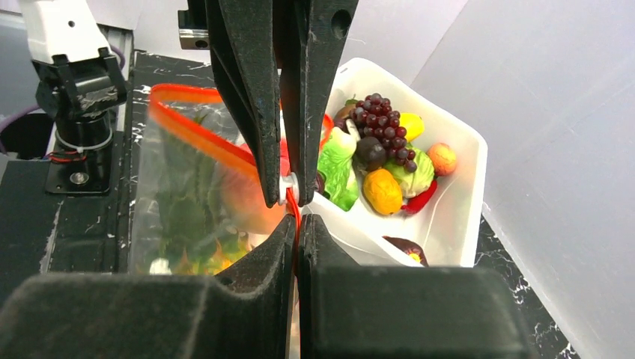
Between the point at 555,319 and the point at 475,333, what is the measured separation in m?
0.760

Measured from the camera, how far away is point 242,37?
11.4 cm

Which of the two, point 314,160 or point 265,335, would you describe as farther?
point 314,160

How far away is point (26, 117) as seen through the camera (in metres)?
0.459

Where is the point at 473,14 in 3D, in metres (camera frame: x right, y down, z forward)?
(0.390, -0.422, 0.805)

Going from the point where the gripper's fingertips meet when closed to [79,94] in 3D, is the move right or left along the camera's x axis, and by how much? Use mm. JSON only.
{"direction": "left", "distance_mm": 261}

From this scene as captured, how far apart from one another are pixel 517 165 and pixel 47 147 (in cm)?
85.2

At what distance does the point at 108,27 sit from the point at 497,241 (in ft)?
3.036

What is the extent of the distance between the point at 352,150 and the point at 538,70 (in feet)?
1.493

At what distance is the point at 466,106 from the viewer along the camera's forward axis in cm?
81.8

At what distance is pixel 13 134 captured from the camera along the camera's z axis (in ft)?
1.430

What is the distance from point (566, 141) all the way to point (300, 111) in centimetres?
69.4

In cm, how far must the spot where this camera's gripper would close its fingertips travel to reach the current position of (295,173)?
2.2

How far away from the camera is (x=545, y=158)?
65.5cm

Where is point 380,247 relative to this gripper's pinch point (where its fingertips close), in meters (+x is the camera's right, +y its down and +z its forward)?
(0.078, 0.056, 0.214)

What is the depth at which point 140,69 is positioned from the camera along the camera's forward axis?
614 millimetres

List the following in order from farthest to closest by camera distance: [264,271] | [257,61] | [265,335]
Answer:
[257,61], [264,271], [265,335]

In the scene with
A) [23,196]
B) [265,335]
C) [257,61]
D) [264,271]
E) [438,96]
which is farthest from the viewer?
[438,96]

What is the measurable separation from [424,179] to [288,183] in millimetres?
508

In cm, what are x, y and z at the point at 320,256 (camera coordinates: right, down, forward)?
(0.1, 2.1, 9.1)

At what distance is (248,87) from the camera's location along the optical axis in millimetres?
123

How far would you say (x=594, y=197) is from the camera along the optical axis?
0.582 m

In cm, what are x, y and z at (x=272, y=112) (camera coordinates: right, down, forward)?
(-1.8, -2.8, 12.9)

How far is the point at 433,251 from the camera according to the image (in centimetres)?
49.7

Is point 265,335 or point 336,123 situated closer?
point 265,335

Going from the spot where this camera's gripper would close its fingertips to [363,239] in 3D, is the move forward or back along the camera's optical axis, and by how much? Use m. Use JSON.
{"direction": "forward", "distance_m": 0.221}

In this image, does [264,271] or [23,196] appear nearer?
[264,271]
